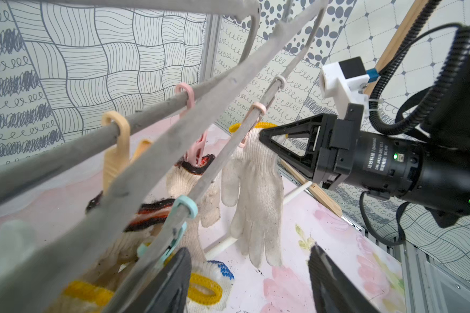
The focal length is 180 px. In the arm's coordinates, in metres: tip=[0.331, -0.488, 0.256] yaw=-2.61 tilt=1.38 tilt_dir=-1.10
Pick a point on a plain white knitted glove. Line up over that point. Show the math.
Plain white knitted glove: pixel (250, 173)
Spot straight below the gripper: (225, 297)
Offset right in the picture: about 0.020 m
Offset up in the picture: about 0.130 m
Picture right, in the arm's axes = (cos(yaw), sin(yaw)) = (cos(-2.61), sin(-2.61)) = (-0.862, -0.507)
Picture up, in the arm's axes = (-sin(yaw), cos(yaw)) = (0.507, -0.862)
Move = offset right * picture right + offset up * picture up = 0.020 * (-0.862, -0.507) + 0.130 * (0.507, -0.862) = (0.049, -0.122) m
New position = tip + move = (0.331, -0.488) + (0.049, -0.122) = (0.380, -0.610) m
Length of the move = sqrt(0.049^2 + (-0.122)^2) = 0.131 m
Lined up already (within 0.02 m)? 0.131 >= 0.02, so no
